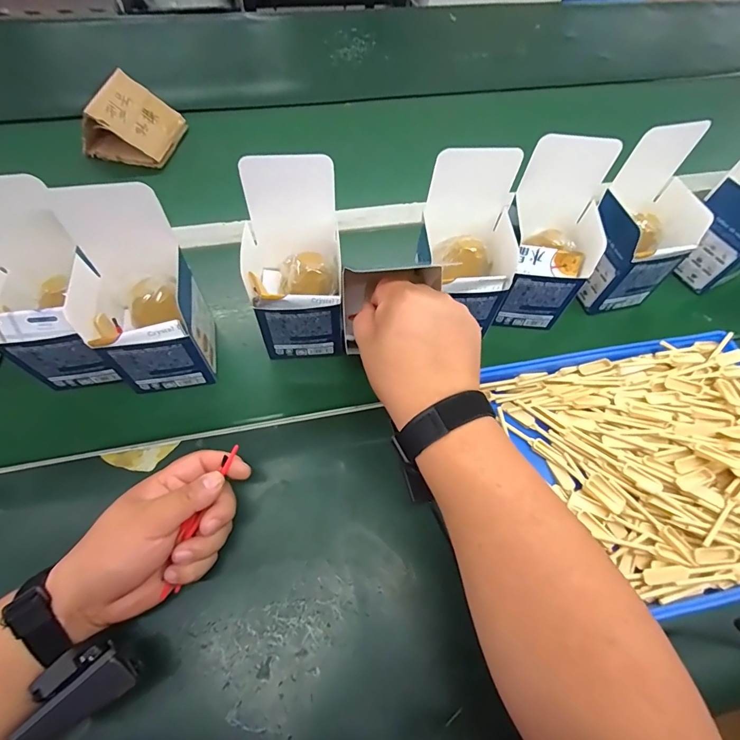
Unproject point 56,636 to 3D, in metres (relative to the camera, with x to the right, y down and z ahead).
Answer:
(-0.207, 0.176, 0.271)

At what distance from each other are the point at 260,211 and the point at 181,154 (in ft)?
1.134

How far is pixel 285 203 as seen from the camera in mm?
380

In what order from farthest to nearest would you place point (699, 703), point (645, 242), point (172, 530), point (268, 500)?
point (645, 242) → point (268, 500) → point (172, 530) → point (699, 703)

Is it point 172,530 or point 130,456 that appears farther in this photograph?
point 130,456

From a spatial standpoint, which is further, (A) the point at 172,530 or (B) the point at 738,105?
(B) the point at 738,105

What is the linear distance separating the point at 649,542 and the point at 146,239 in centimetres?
51.0

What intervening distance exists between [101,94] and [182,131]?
0.109 meters

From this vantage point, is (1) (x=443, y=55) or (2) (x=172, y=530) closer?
(2) (x=172, y=530)

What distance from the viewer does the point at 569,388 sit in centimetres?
42.4

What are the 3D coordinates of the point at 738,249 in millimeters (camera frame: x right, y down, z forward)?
(428, -140, 477)

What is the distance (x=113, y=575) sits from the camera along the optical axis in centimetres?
28.4

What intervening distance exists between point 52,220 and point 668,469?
0.579 m

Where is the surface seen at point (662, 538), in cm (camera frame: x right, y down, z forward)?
(25.5, 14.7, 35.7)

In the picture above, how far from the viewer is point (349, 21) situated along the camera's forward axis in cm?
79.8

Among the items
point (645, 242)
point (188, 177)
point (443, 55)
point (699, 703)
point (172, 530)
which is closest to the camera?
point (699, 703)

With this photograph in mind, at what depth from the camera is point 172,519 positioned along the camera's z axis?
305 millimetres

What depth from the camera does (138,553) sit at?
0.290 metres

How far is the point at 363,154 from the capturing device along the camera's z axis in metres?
0.737

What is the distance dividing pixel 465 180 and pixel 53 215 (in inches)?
13.99

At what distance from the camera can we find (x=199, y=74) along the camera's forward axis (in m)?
0.757

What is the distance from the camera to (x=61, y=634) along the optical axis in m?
0.273

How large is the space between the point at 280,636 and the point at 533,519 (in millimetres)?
232
